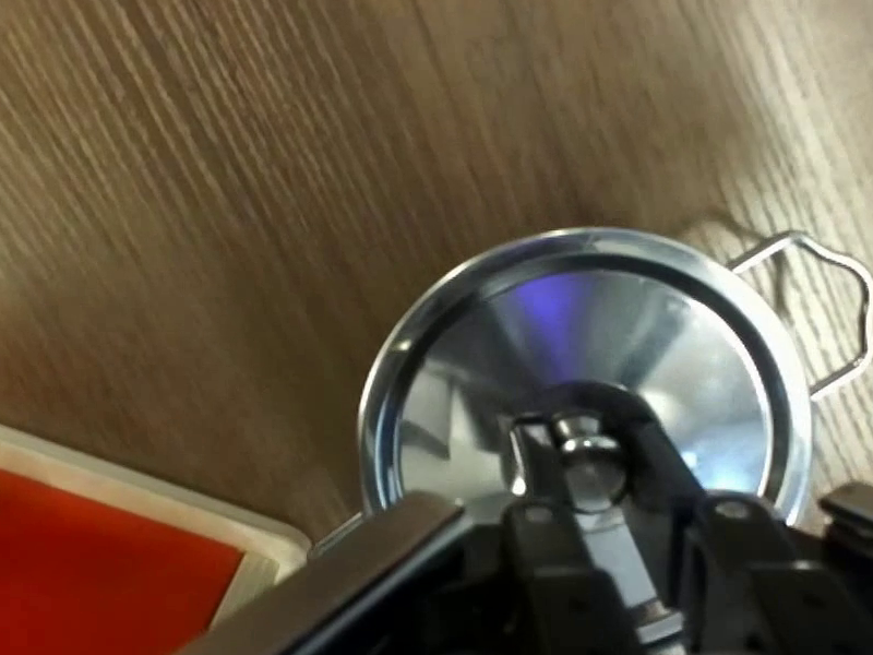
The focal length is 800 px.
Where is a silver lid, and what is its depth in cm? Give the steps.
Location: (607, 307)
Opposite edges: (371, 373), (802, 374)
Span in pixels = sqrt((802 - 371)**2 + (374 - 373)**2) = 431 px
Real span ~ 10.1 cm
Distance from the camera = focal length * real span / span in pixels = 800 * 10.1 / 431 = 18.7 cm
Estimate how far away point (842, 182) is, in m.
0.199
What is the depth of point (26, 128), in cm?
19.7
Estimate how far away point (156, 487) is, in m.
0.218
